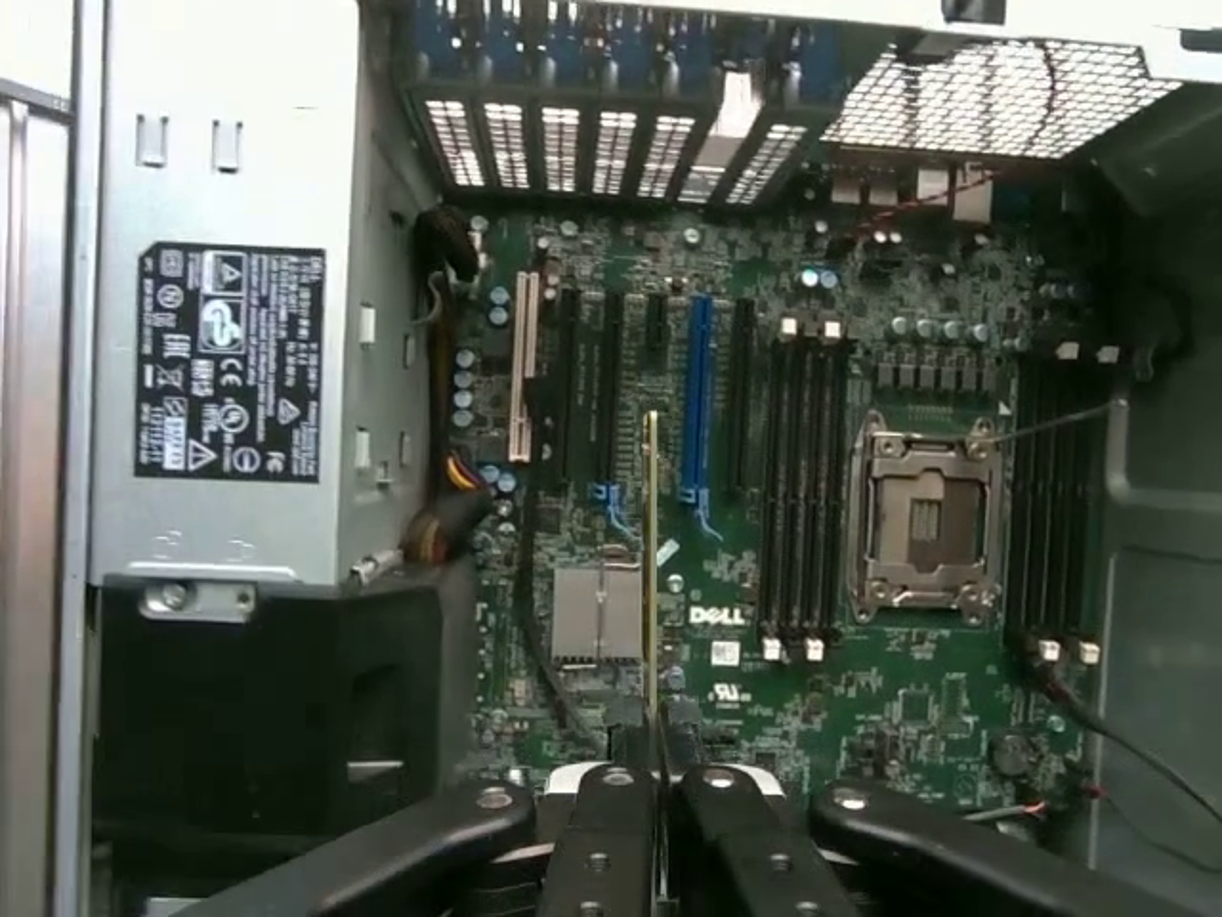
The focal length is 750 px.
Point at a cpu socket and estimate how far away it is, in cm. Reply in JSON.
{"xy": [927, 491], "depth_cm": 36.5}
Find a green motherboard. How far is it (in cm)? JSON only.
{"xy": [787, 339], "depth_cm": 34.7}
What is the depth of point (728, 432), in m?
0.361
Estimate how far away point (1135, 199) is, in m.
0.318
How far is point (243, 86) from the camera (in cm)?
20.3
